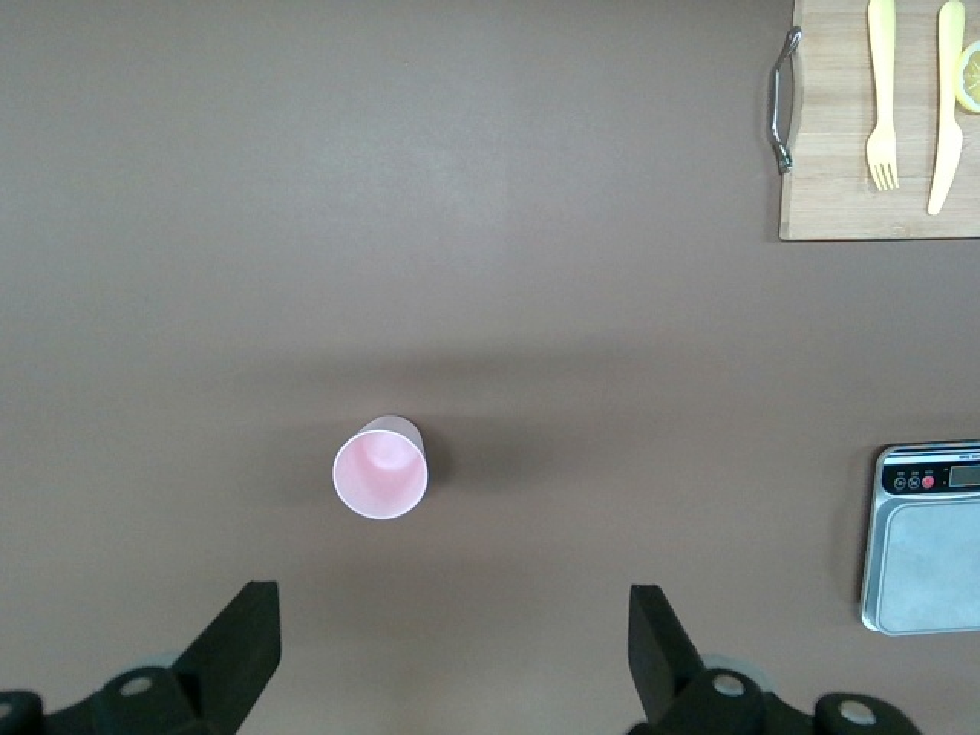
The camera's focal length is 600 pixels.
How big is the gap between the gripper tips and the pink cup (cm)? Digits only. 39.9
